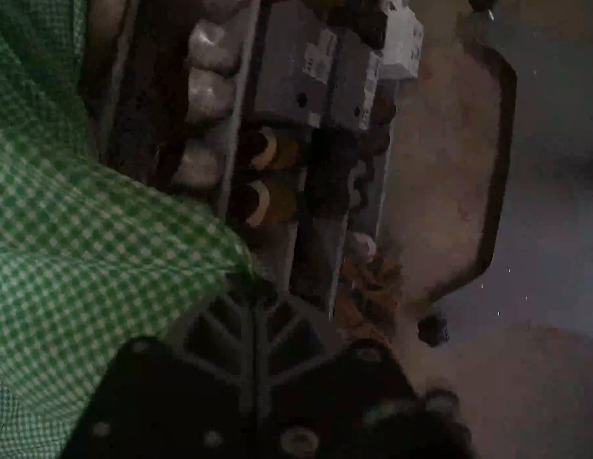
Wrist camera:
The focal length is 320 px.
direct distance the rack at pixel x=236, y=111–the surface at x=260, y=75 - 7.8 centimeters
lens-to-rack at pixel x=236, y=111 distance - 42.1 centimeters
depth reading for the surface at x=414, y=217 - 78.8 centimeters
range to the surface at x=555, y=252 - 53.9 centimeters
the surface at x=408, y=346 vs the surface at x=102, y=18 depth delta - 51.5 centimeters
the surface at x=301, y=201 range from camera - 53.8 centimeters
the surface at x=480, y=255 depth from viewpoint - 69.5 centimeters
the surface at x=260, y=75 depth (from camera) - 45.1 centimeters
